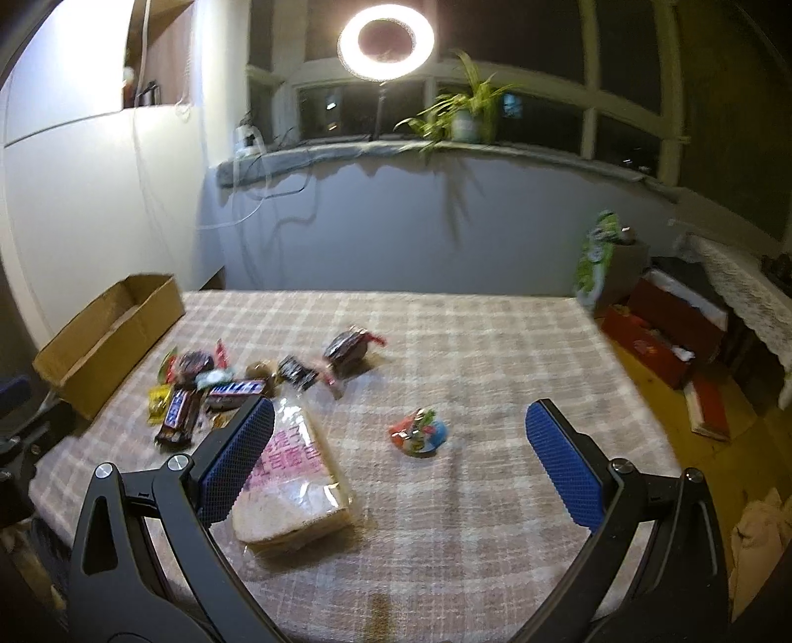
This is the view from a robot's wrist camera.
Query: Check whether the colourful round sweet measures more than 5.5 centimetres from side to side.
Result: No.
Query: In this image, which is closer: the table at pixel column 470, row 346 or the colourful round sweet?
Result: The colourful round sweet.
